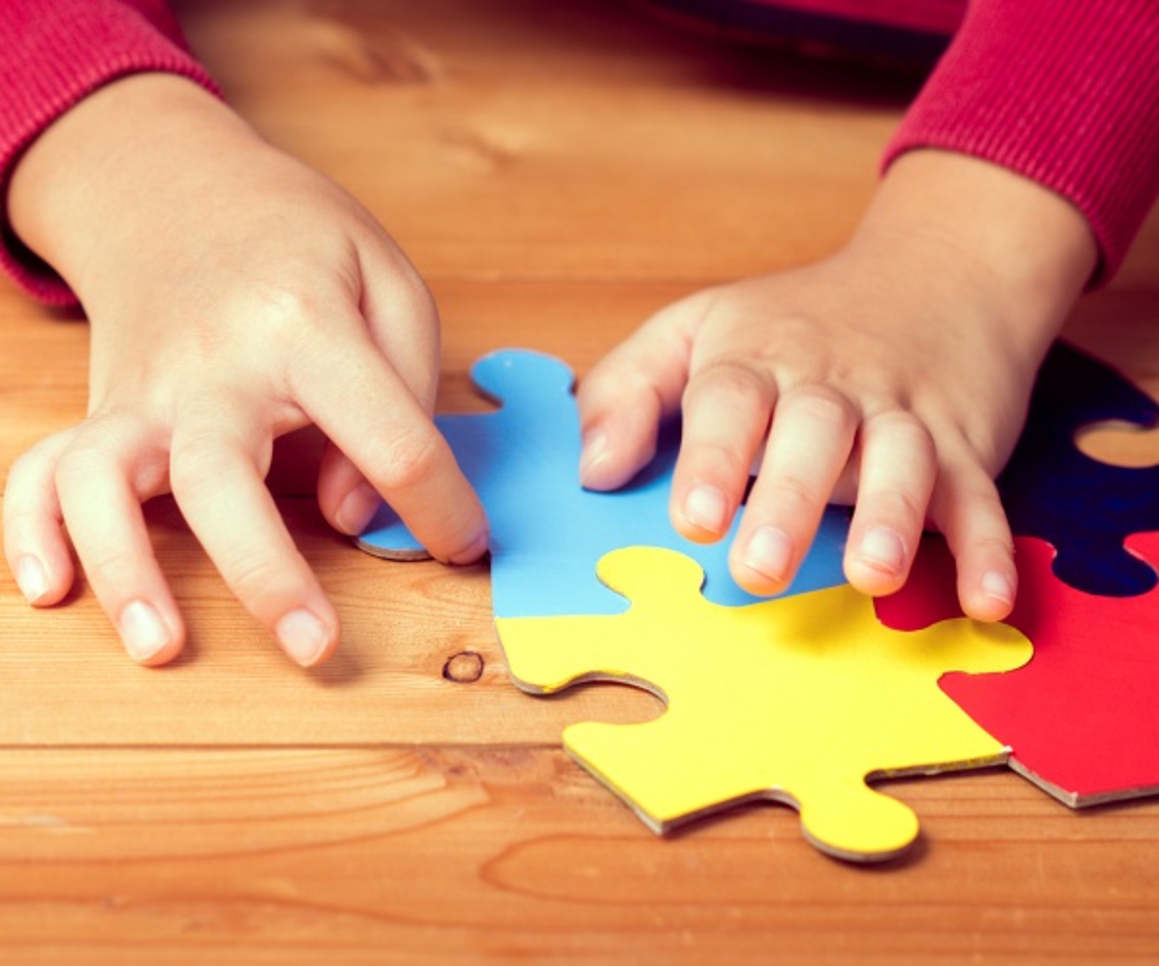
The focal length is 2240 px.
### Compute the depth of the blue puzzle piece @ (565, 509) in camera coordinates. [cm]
around 39.2cm

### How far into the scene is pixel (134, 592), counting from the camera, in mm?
around 356mm

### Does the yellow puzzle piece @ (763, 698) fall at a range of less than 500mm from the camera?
yes

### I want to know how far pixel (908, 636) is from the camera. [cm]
around 36.4cm

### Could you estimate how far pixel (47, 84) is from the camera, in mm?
around 444mm

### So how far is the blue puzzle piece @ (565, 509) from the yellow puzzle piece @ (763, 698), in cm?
around 6.1cm

